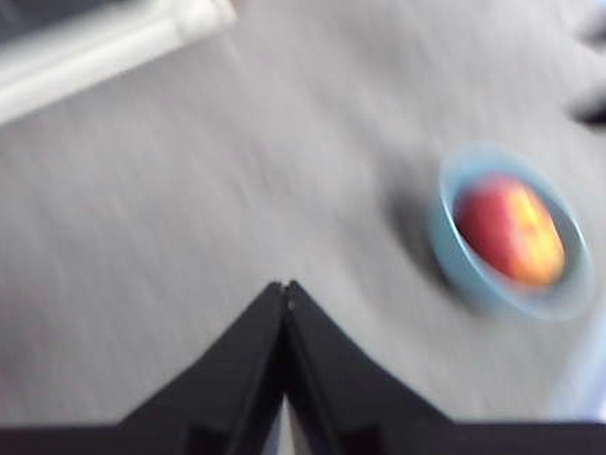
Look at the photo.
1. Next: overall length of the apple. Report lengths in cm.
approx. 8.5 centimeters
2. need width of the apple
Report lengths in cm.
approx. 6.0 centimeters
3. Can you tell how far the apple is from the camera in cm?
approx. 43.7 centimeters
